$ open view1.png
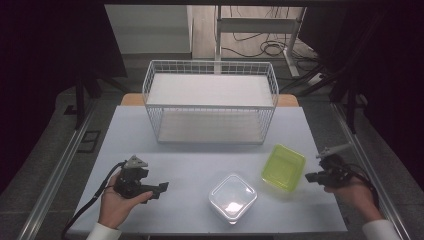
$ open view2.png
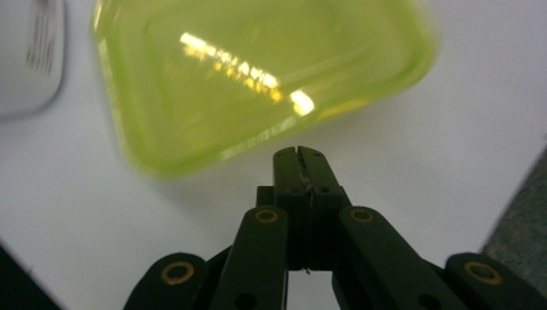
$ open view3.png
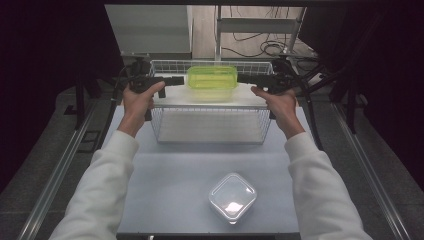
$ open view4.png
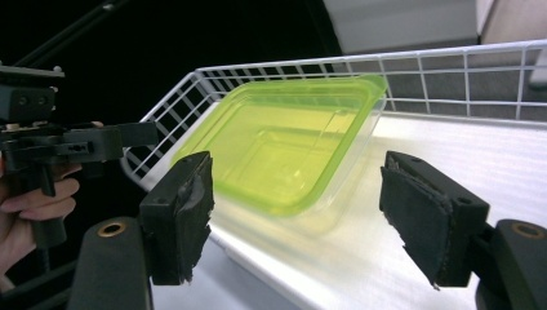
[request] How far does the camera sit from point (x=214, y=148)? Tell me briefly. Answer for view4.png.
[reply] Looking through the camera, point (x=214, y=148) is about 238 millimeters away.
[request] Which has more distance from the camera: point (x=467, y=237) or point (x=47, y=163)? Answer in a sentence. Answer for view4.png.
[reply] Of point (x=47, y=163) and point (x=467, y=237), the one with the larger depth is point (x=47, y=163).
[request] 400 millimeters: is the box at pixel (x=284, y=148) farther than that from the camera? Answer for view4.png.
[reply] No
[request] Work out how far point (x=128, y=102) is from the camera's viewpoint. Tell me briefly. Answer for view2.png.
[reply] The scene depth at point (x=128, y=102) is 186 millimeters.
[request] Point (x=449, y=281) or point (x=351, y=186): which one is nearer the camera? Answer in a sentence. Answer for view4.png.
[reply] The nearer to the camera, of point (x=449, y=281) and point (x=351, y=186), is point (x=449, y=281).
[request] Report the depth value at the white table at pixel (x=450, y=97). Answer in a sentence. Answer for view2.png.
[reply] Relative to the camera, the white table at pixel (x=450, y=97) sits at a depth of 167 millimeters.
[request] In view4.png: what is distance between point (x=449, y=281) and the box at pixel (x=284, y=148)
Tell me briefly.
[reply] Point (x=449, y=281) and the box at pixel (x=284, y=148) are 145 millimeters apart.
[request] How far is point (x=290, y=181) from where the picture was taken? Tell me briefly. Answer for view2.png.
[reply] The depth of point (x=290, y=181) is 87 millimeters.
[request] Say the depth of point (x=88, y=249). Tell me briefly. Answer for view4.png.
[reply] The camera is separated from point (x=88, y=249) by 62 millimeters.
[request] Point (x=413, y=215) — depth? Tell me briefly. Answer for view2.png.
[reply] Point (x=413, y=215) appears at a camera distance of 159 millimeters.
